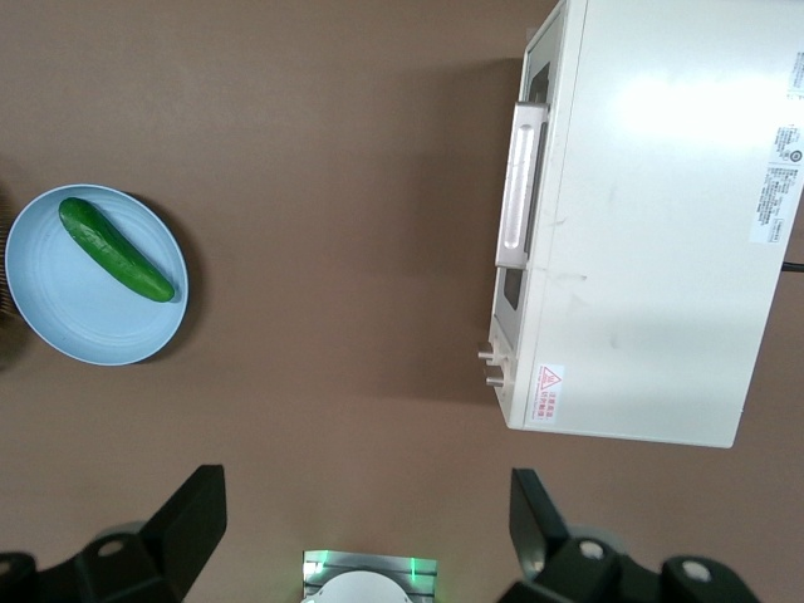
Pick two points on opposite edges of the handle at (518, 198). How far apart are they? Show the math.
Physical size ≈ 13.1 cm
Edges: (509, 266), (532, 103)
Size in the image = sqrt((532 - 509)^2 + (266 - 103)^2) = 165 px
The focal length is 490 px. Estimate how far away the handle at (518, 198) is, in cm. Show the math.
Depth = focal length * physical size / size in the image = 490 * 13.1 / 165 = 38.9 cm
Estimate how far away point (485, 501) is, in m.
0.679
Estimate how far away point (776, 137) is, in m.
0.363
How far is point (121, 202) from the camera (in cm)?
57.8
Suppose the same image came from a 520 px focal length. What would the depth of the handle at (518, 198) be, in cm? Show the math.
Depth = focal length * physical size / size in the image = 520 * 13.1 / 165 = 41.3 cm
